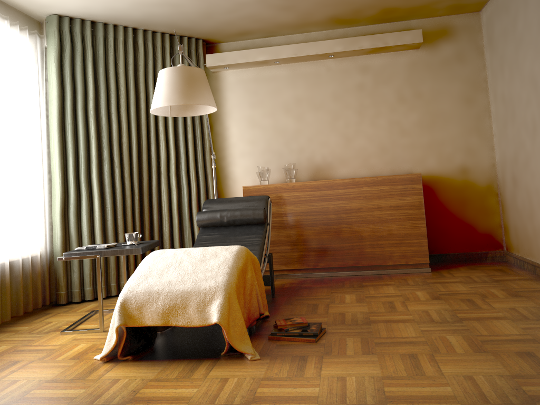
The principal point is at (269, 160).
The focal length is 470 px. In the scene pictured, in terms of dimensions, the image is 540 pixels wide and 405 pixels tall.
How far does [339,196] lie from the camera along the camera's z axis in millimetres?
4353

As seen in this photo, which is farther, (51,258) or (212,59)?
(212,59)

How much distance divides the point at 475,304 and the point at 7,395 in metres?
2.69

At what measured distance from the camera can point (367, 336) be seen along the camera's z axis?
2.55m

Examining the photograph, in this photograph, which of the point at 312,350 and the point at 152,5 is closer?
the point at 312,350

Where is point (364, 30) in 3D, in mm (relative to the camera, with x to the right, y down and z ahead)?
(979, -1355, 4845)

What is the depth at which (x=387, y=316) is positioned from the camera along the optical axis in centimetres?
289

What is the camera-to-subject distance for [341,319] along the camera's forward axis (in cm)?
291

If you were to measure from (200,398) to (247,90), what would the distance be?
11.6 feet

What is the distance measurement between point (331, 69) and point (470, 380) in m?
3.51

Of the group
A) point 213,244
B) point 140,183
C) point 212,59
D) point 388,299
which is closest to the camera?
point 388,299

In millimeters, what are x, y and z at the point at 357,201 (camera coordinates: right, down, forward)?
(815, 377, 4326)

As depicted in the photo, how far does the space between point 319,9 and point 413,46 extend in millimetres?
1042

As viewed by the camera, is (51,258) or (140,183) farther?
(140,183)

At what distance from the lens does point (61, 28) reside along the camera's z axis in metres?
4.06

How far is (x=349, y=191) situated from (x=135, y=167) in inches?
79.2

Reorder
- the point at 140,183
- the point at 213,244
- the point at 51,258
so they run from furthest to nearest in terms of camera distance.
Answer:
the point at 140,183 > the point at 51,258 > the point at 213,244

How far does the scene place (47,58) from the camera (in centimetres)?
402

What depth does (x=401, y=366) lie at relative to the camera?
2.10m

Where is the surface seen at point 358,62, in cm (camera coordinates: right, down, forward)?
(92, -102, 484)

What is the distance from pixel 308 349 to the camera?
2403 millimetres

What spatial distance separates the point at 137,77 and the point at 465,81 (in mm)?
3237

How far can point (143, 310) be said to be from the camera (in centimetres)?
239
